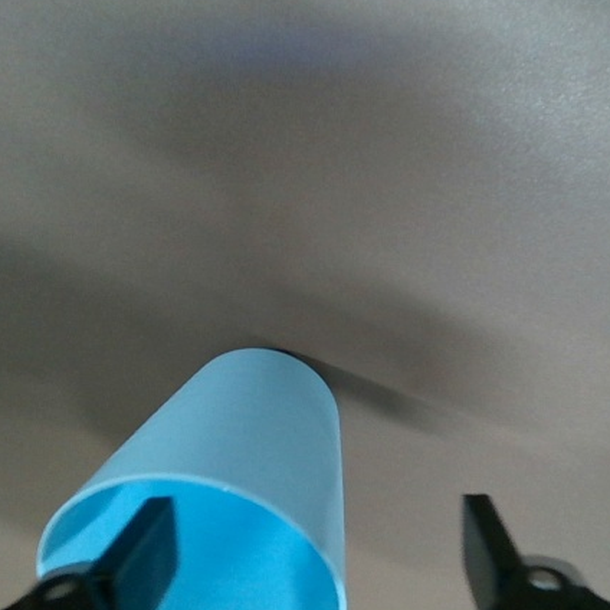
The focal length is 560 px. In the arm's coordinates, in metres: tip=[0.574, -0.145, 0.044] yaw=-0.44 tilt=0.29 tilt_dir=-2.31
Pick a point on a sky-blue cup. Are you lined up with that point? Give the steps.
Sky-blue cup: pixel (243, 443)
Spot straight below the gripper: (337, 422)
Error right in the picture ≈ -0.015 m
Error up in the picture ≈ 0.036 m (measured in the arm's xy plane; from this camera angle, the point appears below the landing spot)
Picture right, in the arm's axes = (cos(yaw), sin(yaw)) = (cos(-0.44), sin(-0.44)) = (0.905, -0.426)
Picture up, in the arm's axes = (-sin(yaw), cos(yaw)) = (0.426, 0.905)
Move = error right × picture right + error up × picture up = -0.015 × (0.905, -0.426) + 0.036 × (0.426, 0.905) = (0.002, 0.039) m
New position = tip + move = (0.574, -0.145) + (0.002, 0.039) = (0.576, -0.106) m
Length of the move = √(0.002² + 0.039²) = 0.039 m
Lined up (within 0.02 m)? 0.039 ≥ 0.02, so no
